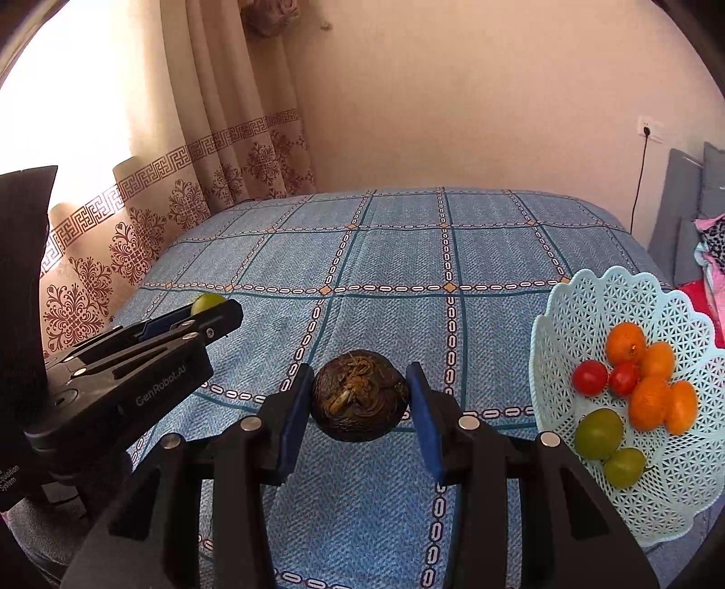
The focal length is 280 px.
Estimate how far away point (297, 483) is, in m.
0.15
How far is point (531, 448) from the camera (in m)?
0.07
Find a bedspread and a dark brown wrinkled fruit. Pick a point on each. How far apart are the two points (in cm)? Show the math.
Bedspread: at (442, 279), depth ≈ 26.9 cm
Dark brown wrinkled fruit: at (361, 395), depth ≈ 9.9 cm
Offset across the image ≈ 9.8 cm
Depth offset = 26.9 − 9.9 = 17.0 cm
Straight-line distance = √(offset across the image² + depth offset²) = √(9.8² + 17.0²) = 19.6 cm
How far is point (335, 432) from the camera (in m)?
0.10
